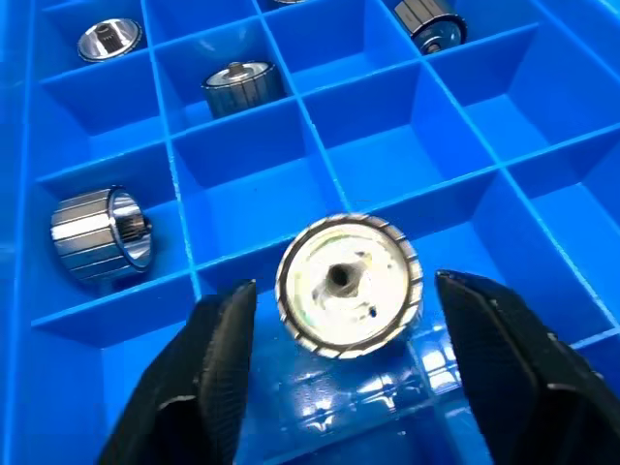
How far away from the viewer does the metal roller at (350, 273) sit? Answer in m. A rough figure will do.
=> 0.11 meters
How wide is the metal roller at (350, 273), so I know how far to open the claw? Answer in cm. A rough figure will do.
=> 4 centimeters
